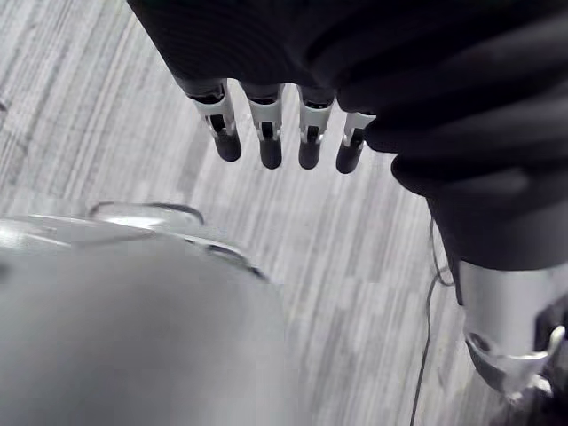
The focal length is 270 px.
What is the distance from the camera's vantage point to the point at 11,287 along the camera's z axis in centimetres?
16.6

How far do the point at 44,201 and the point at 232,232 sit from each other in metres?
0.31

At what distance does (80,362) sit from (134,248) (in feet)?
0.38

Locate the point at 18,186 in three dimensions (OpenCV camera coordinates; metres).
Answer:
(-0.450, -0.057, 0.440)

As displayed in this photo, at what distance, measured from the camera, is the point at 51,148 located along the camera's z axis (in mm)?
450

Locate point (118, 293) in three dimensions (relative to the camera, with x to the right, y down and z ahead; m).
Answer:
(-0.120, 0.050, 0.187)

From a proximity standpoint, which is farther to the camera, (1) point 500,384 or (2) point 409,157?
(1) point 500,384

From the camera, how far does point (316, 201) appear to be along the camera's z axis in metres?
0.60

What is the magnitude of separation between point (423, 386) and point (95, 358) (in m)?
0.81

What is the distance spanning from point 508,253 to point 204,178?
513mm

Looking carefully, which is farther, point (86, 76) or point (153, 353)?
point (86, 76)

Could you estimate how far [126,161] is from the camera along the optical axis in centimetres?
48.2

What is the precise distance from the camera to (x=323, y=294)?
602 mm

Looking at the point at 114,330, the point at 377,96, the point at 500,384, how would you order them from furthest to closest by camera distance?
the point at 114,330 > the point at 500,384 > the point at 377,96

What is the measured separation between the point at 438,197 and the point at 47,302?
8.56 inches

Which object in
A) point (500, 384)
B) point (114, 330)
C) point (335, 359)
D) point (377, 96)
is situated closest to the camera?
point (377, 96)

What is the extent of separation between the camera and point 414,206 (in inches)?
26.50

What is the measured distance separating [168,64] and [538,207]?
10.9 centimetres

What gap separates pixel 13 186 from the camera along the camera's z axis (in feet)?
1.44

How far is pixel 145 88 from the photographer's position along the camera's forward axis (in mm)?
489

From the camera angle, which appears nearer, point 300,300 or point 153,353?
point 153,353

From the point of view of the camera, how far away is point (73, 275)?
190 millimetres

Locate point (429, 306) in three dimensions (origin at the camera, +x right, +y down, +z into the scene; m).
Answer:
(0.356, 0.220, 0.696)
